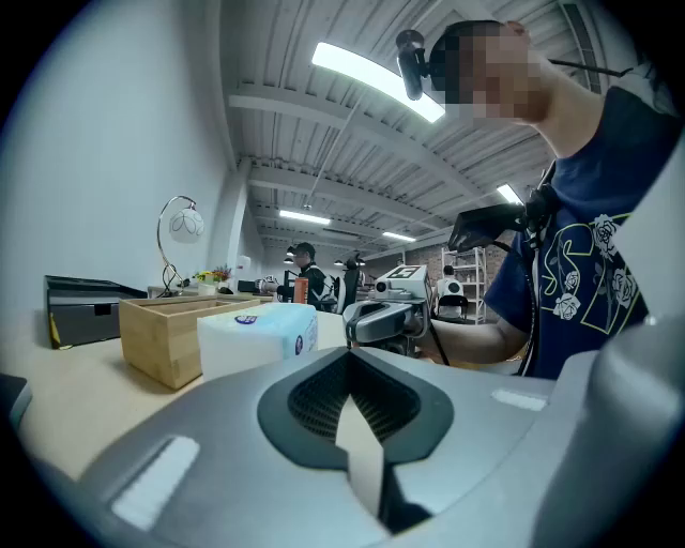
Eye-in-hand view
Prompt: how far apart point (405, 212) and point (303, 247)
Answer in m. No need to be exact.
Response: 3.2 m.

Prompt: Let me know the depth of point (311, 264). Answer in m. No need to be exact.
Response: 1.6 m.

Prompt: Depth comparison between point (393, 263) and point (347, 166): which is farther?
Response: Point (393, 263).

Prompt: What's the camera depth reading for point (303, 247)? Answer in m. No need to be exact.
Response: 1.6 m.

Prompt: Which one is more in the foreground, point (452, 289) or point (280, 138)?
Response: Point (280, 138).

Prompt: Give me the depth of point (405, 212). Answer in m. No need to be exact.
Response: 3.8 m.

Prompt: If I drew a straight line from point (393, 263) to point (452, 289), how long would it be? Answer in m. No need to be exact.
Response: 2.5 m.

